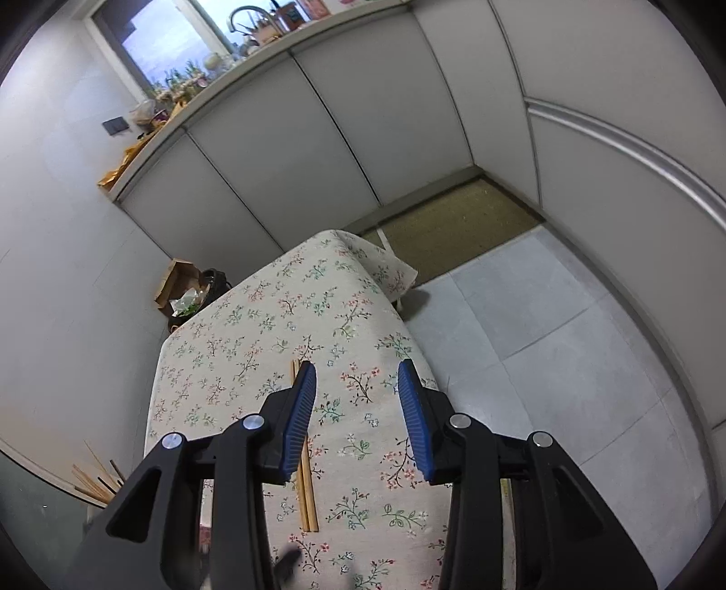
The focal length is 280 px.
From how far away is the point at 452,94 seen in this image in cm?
71.0

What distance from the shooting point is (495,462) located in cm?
5.9

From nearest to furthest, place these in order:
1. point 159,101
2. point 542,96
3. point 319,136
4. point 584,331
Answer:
1. point 542,96
2. point 584,331
3. point 319,136
4. point 159,101

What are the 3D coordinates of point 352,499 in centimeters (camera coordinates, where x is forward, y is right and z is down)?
(23.7, -0.5, 20.5)

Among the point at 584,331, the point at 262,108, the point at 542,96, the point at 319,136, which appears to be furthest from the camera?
the point at 319,136

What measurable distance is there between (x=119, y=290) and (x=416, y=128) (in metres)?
1.118

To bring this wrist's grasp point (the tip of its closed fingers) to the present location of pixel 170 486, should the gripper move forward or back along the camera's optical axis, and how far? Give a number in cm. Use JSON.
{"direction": "back", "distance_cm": 8.2}

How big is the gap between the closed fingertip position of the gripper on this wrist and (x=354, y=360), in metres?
0.225

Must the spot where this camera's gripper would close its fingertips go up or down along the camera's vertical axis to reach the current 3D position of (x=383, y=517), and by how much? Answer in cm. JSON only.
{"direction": "down", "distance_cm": 17.4}

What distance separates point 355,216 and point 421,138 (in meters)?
0.378

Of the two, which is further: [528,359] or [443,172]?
[443,172]

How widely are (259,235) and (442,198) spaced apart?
27.96 inches

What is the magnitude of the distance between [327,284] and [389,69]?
729 mm

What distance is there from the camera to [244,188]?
0.840 meters

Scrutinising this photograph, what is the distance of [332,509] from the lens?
0.777ft

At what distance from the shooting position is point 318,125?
745 millimetres

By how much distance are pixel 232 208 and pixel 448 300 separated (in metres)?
0.774

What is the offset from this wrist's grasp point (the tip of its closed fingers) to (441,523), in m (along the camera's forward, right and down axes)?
(0.054, 0.074, 0.164)

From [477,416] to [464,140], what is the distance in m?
0.902

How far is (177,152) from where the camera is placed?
2.242 feet

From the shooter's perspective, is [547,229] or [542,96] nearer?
[542,96]

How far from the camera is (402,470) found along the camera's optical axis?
0.774ft

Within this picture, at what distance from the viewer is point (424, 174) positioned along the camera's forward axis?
3.042 ft

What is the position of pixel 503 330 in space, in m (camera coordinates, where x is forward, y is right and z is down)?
(0.599, 0.348, 0.070)

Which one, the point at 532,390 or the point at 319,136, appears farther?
the point at 319,136

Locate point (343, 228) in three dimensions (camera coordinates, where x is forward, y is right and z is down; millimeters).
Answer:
(1027, -54, -274)

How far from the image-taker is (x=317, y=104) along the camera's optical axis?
2.282 feet
